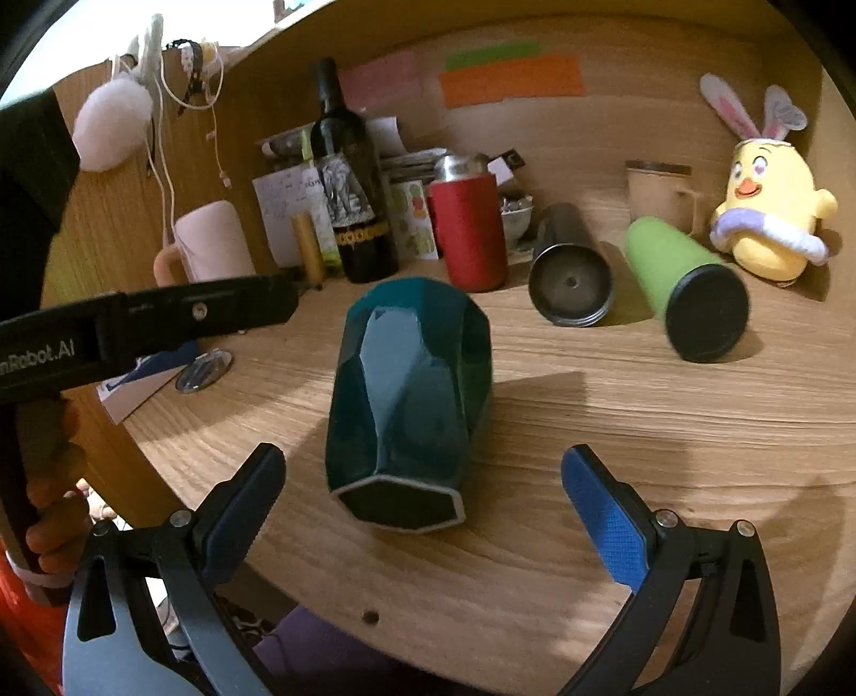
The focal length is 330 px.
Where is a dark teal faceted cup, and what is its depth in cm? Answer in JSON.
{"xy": [412, 396], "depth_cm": 10.4}
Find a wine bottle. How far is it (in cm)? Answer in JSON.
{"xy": [348, 182], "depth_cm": 32.8}
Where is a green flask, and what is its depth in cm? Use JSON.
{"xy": [690, 289], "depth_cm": 13.9}
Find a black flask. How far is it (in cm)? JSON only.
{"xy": [573, 273], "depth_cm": 21.1}
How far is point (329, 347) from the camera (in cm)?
26.9
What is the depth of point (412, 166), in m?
0.36
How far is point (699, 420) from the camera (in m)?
0.12
